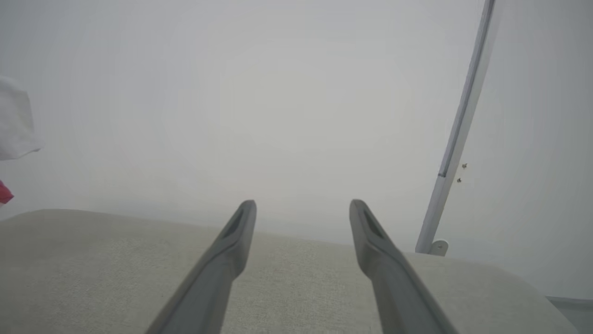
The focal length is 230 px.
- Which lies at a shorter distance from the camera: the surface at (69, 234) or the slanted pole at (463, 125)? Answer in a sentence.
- The surface at (69, 234) is the nearer one.
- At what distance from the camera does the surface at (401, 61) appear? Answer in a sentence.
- I'd say 43.6 centimetres.
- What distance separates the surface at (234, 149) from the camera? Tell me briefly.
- 54.3 centimetres.
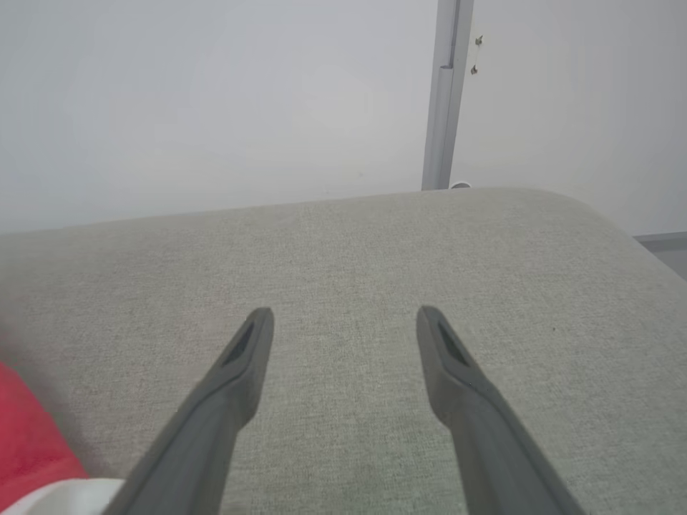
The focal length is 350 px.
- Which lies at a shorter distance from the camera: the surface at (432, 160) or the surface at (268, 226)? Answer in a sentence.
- The surface at (268, 226) is the nearer one.
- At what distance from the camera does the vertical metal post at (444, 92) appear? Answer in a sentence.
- I'd say 53.8 centimetres.
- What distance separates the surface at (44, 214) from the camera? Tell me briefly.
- 50.6 centimetres.
